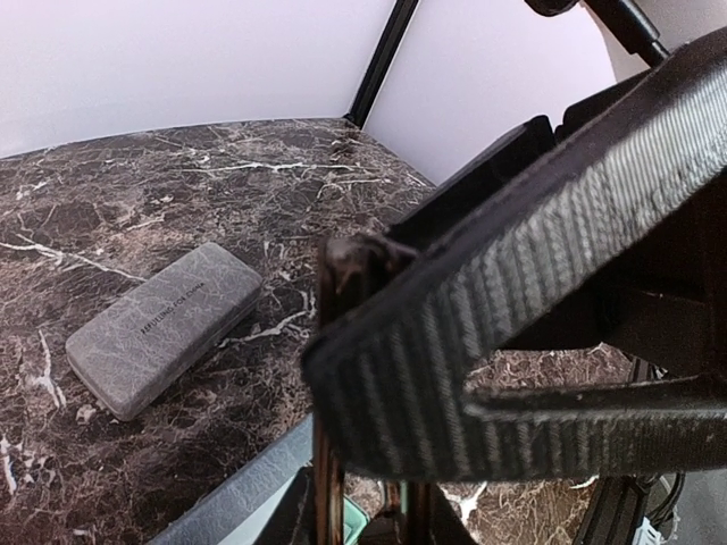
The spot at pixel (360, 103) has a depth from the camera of 31.5 in.
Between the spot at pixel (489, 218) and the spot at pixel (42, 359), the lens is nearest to the spot at pixel (489, 218).
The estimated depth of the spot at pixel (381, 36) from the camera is 27.6 in.
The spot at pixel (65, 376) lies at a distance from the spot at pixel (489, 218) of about 11.7 in.
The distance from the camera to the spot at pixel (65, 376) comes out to 8.7 in.
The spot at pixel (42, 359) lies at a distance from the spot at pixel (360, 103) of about 30.1 in.
